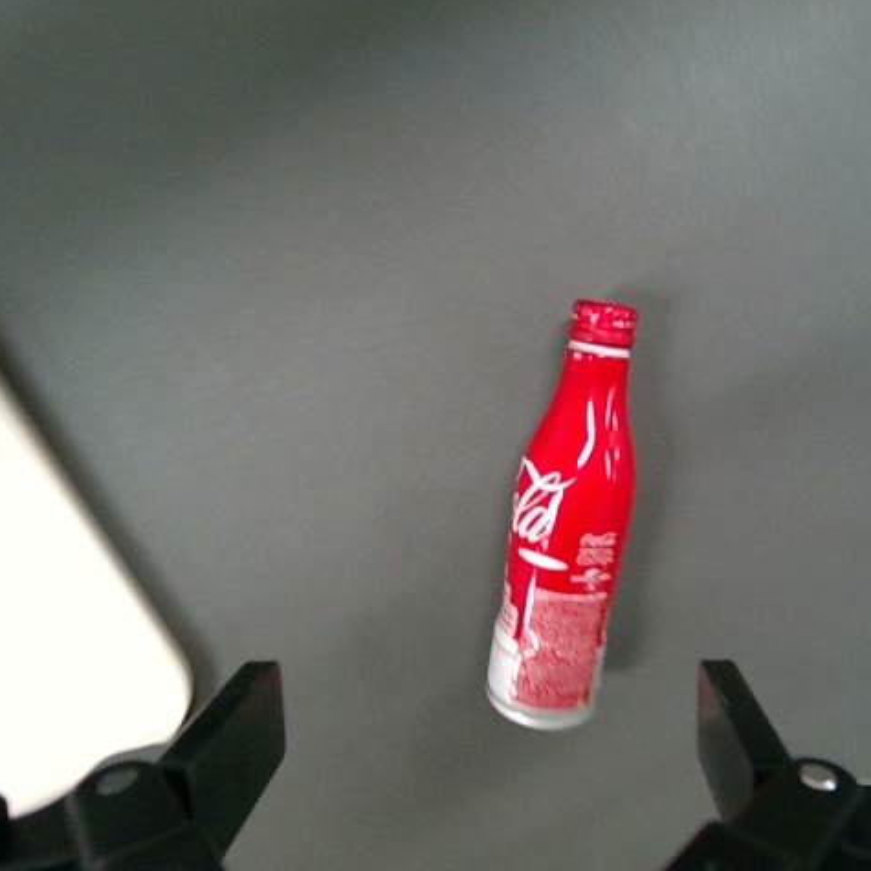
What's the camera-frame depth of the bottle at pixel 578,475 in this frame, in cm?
29.0 cm
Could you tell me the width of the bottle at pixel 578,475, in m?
0.049 m
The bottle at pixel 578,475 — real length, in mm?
184 mm
